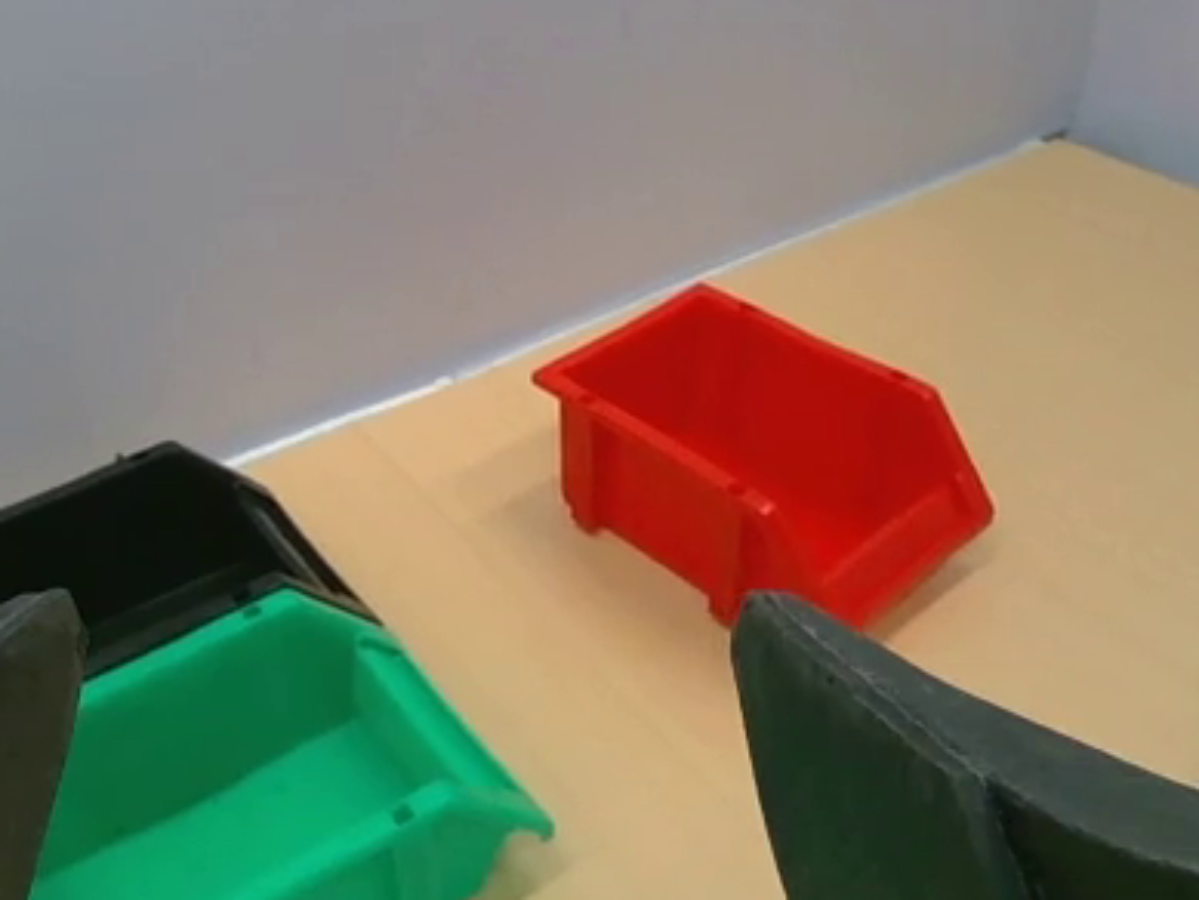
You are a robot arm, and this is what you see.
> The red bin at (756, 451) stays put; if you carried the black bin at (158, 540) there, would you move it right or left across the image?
Right
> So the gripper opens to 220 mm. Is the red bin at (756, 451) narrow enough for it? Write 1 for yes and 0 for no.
1
